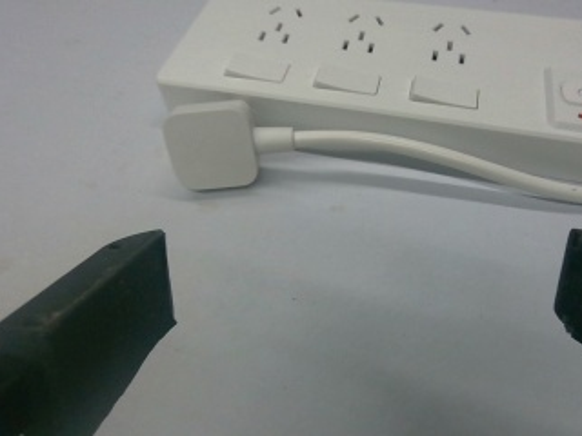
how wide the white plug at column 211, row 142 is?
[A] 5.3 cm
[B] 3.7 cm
B
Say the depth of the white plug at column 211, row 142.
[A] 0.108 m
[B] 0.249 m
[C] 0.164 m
C
